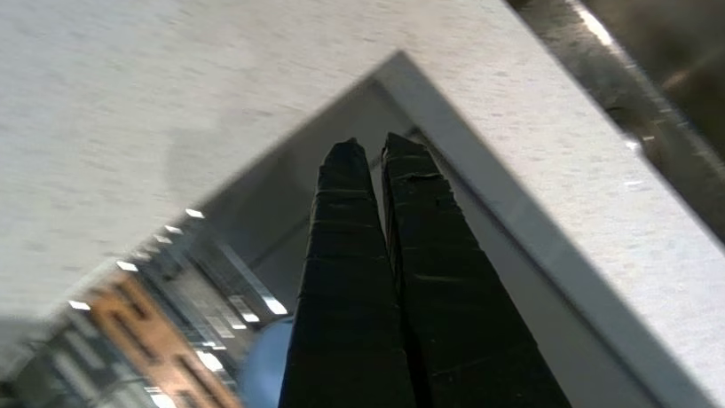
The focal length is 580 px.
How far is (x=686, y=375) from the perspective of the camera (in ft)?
1.231

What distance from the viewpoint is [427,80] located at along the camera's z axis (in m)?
0.358

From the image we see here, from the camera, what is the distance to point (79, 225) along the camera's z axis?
249 millimetres

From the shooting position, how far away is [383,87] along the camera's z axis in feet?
1.199

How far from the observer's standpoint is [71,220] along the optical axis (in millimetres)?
247
